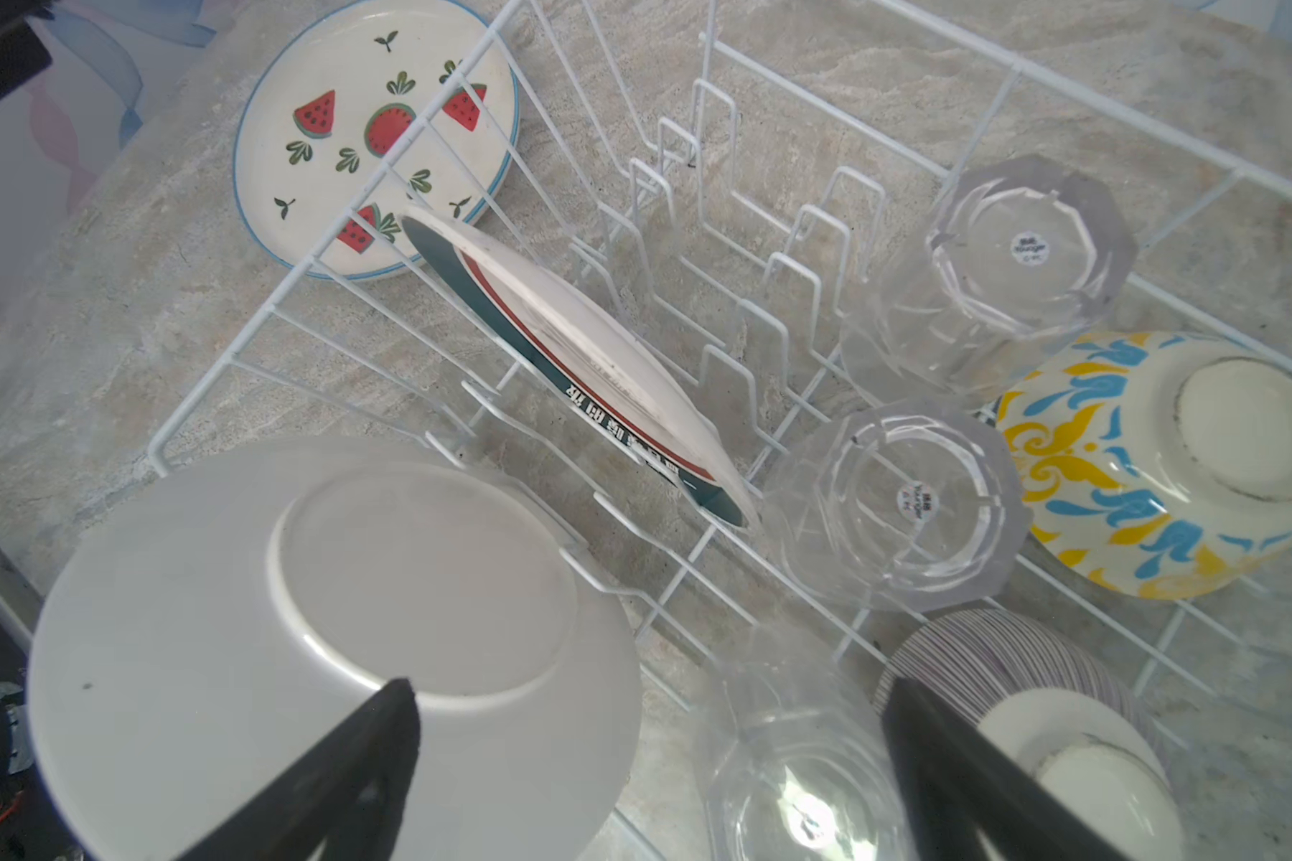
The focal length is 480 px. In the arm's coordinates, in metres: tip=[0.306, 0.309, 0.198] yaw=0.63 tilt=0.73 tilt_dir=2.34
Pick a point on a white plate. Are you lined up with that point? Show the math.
White plate: pixel (336, 620)
Where the gripper would land if it went straight down: (684, 613)
Gap right in the picture ≈ -0.097 m
Gap up in the picture ≈ 0.010 m
Picture right, in the arm's axes = (cos(yaw), sin(yaw)) = (cos(0.63), sin(0.63)) = (0.808, 0.589)
Picture up, in the arm's axes = (-sin(yaw), cos(yaw)) = (-0.589, 0.808)
Move = gap right × picture right + gap up × picture up = -0.097 × (0.808, 0.589) + 0.010 × (-0.589, 0.808) = (-0.084, -0.049) m
Target = tip + move = (0.306, 0.309) + (-0.084, -0.049) = (0.222, 0.260) m
Length of the move = √((-0.084)² + (-0.049)²) = 0.097 m
Lined up (within 0.02 m)? 0.097 ≥ 0.02, so no
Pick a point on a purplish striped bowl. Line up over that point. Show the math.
Purplish striped bowl: pixel (991, 663)
Where the gripper would land if it went straight down: (684, 613)
Gap right in the picture ≈ 0.126 m
Gap up in the picture ≈ -0.011 m
Picture right, in the arm's axes = (cos(yaw), sin(yaw)) = (cos(0.63), sin(0.63)) = (0.808, 0.589)
Picture up, in the arm's axes = (-sin(yaw), cos(yaw)) = (-0.589, 0.808)
Move = gap right × picture right + gap up × picture up = 0.126 × (0.808, 0.589) + (-0.011) × (-0.589, 0.808) = (0.108, 0.065) m
Target = tip + move = (0.306, 0.309) + (0.108, 0.065) = (0.414, 0.374) m
Length of the move = √(0.108² + 0.065²) = 0.126 m
Already lined up (within 0.02 m)? 0.126 ≥ 0.02, so no
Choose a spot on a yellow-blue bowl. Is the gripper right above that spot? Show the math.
Yellow-blue bowl: pixel (1162, 464)
Where the gripper would land if it went straight down: (684, 613)
Gap right in the picture ≈ 0.190 m
Gap up in the picture ≈ 0.060 m
Picture right, in the arm's axes = (cos(yaw), sin(yaw)) = (cos(0.63), sin(0.63)) = (0.808, 0.589)
Picture up, in the arm's axes = (-sin(yaw), cos(yaw)) = (-0.589, 0.808)
Move = gap right × picture right + gap up × picture up = 0.190 × (0.808, 0.589) + 0.060 × (-0.589, 0.808) = (0.118, 0.160) m
Target = tip + move = (0.306, 0.309) + (0.118, 0.160) = (0.424, 0.469) m
Length of the move = √(0.118² + 0.160²) = 0.199 m
Lined up (within 0.02 m)? 0.199 ≥ 0.02, so no
